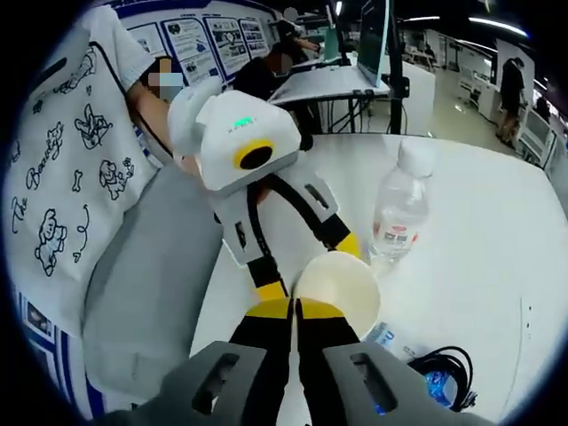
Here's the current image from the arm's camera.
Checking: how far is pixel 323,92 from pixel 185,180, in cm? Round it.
My estimate is 32 centimetres.
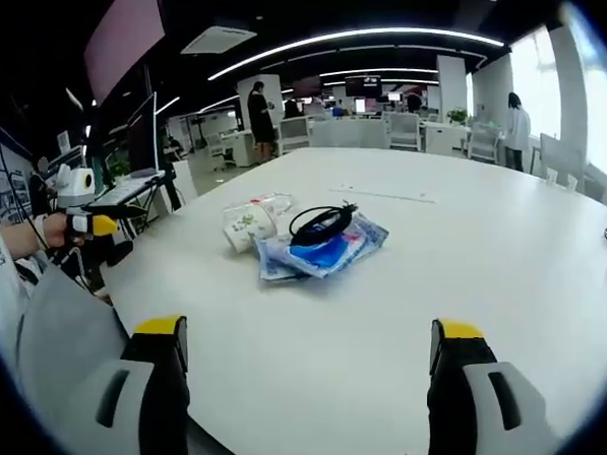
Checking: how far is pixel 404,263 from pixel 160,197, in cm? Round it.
My estimate is 215 centimetres.
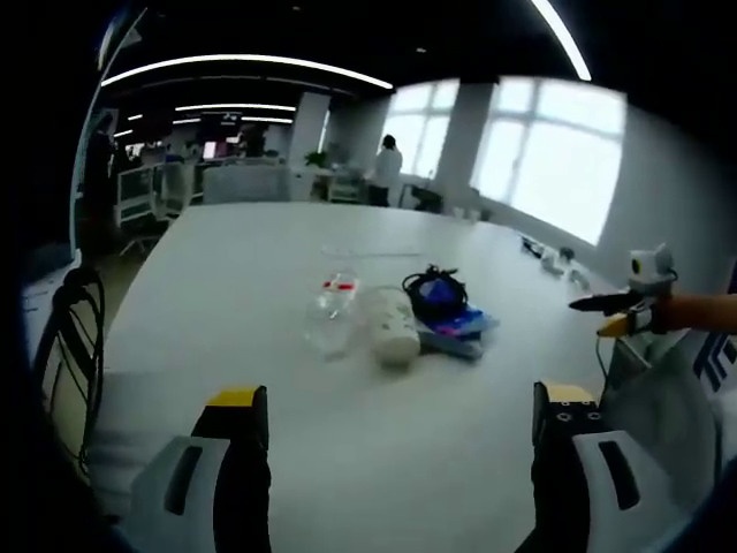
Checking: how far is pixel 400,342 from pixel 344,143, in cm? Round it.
My estimate is 579 centimetres.
